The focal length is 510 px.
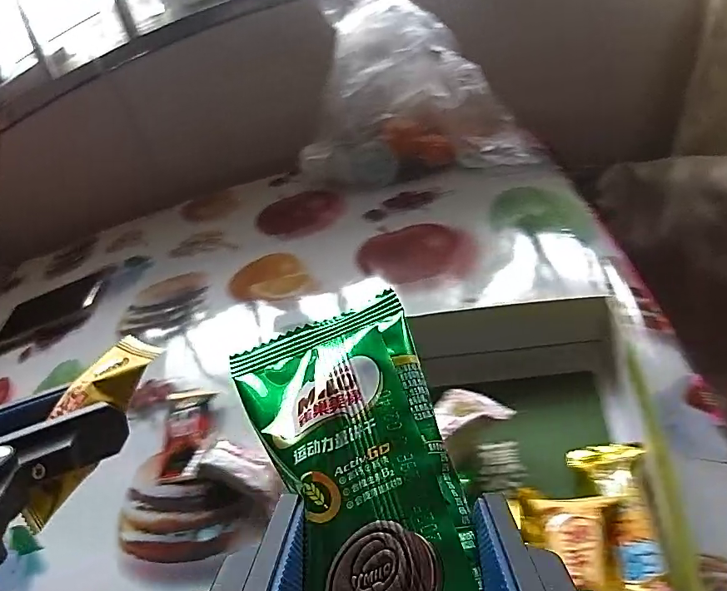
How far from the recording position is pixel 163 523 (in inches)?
10.35

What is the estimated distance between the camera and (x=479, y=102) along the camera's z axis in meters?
0.423

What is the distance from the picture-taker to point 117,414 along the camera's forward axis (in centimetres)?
15.6

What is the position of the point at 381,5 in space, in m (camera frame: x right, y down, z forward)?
(0.013, -0.262, 0.406)

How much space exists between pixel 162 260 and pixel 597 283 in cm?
41.8

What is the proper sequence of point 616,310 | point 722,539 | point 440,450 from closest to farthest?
point 440,450, point 722,539, point 616,310

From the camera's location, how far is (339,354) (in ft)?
0.455

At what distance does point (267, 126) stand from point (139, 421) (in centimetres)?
40.4

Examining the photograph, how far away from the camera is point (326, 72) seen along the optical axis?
57.0 centimetres

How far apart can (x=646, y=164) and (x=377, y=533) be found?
24.63 inches

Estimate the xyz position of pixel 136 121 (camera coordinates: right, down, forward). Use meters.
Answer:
(-0.294, -0.236, 0.597)

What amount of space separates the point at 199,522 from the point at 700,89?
686 mm

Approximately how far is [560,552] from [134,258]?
0.526m

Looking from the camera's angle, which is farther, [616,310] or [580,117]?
[580,117]

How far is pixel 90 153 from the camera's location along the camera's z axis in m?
0.612

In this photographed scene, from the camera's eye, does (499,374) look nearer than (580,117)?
Yes

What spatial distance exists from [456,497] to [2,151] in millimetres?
778

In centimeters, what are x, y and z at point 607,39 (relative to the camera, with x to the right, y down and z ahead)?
(29.3, -33.2, 53.0)

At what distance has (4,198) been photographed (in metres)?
0.620

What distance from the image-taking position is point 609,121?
58.6 cm

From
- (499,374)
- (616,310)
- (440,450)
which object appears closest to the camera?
(440,450)

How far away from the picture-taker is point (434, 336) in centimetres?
29.5

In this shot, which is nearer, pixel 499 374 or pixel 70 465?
pixel 70 465
